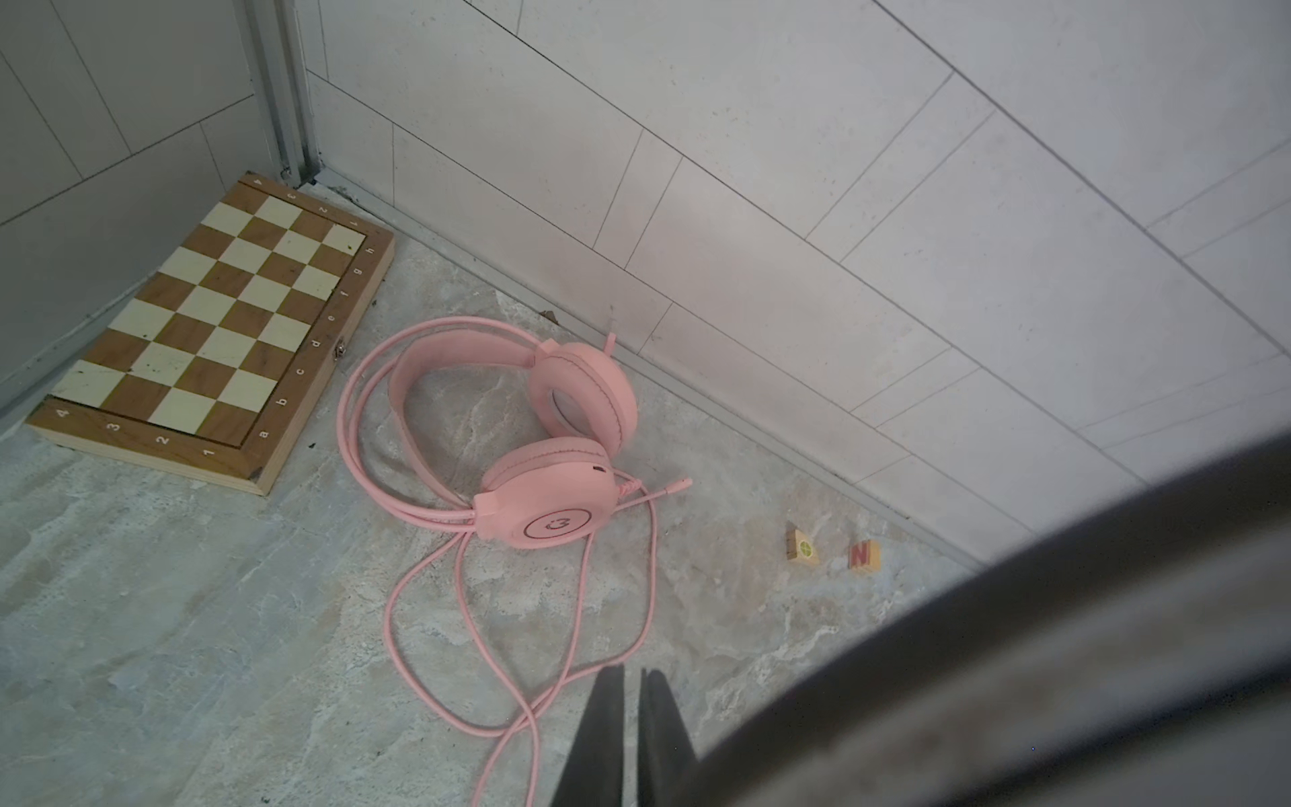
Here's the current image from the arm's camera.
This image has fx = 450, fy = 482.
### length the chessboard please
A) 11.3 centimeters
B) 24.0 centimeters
B) 24.0 centimeters

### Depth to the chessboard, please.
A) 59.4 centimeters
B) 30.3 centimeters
B) 30.3 centimeters

